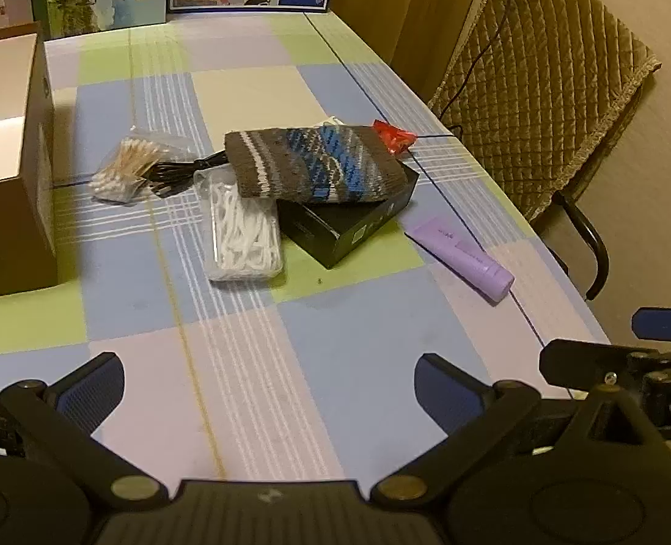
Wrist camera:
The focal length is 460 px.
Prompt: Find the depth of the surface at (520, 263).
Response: Close to 0.456 m.

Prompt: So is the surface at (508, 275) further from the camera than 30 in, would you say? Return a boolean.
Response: false

